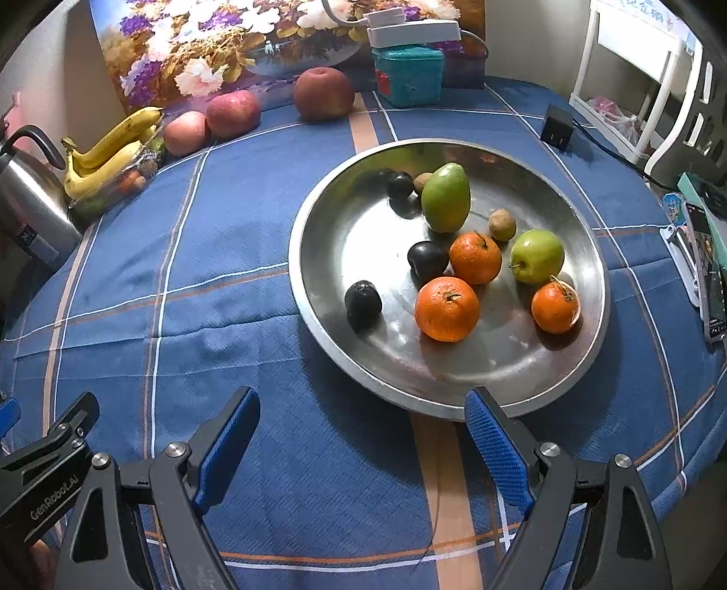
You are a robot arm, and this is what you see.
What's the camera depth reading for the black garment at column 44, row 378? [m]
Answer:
Not in frame
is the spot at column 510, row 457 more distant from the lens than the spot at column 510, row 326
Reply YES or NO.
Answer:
NO
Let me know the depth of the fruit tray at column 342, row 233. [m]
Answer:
0.22 metres
